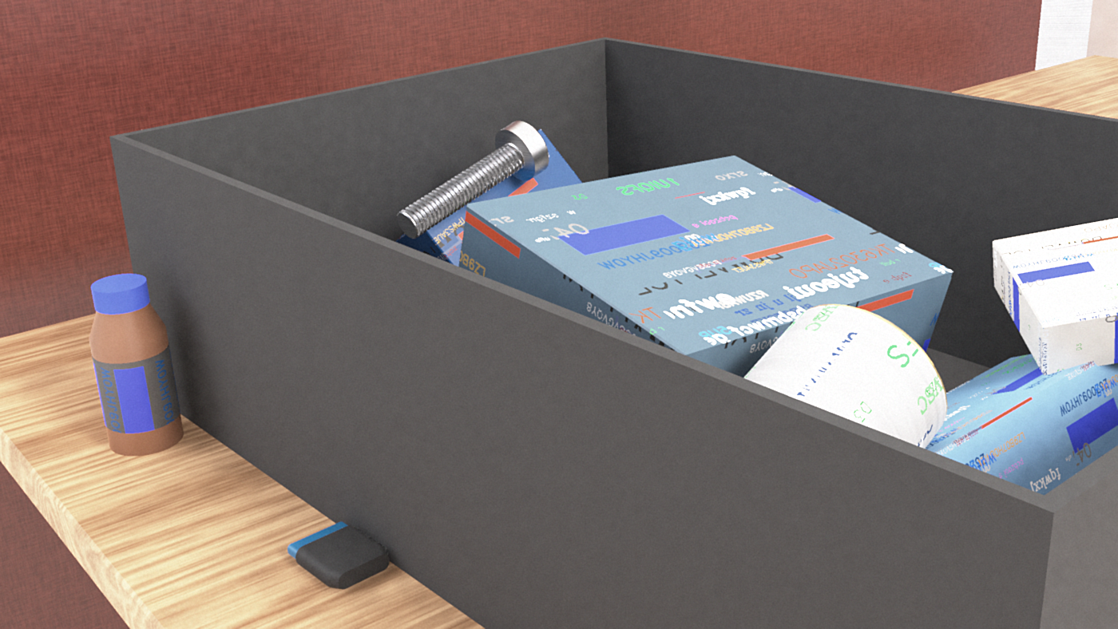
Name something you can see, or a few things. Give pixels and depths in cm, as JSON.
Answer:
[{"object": "plug", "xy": [340, 555], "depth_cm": 62.0}]

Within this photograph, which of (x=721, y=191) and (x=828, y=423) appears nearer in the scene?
(x=828, y=423)

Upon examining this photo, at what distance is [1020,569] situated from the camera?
0.347 metres

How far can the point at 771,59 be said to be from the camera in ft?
4.797

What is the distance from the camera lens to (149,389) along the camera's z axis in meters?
0.736

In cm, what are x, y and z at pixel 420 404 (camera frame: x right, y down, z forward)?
(-6.1, 4.0, 56.8)

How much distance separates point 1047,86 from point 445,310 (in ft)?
3.968

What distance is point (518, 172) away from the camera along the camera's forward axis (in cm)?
85.7

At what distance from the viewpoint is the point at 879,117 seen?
81.7 centimetres

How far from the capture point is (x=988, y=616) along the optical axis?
360 mm

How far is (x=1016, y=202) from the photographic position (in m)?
0.760

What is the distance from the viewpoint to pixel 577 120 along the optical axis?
0.993 meters

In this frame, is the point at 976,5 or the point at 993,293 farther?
the point at 976,5

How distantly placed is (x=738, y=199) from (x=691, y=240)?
6.8cm

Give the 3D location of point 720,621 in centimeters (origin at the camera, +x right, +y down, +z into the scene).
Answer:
(5.7, 10.8, 45.1)

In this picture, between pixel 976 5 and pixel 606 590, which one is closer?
pixel 606 590

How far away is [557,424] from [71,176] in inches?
26.37

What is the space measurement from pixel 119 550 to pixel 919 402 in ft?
1.324
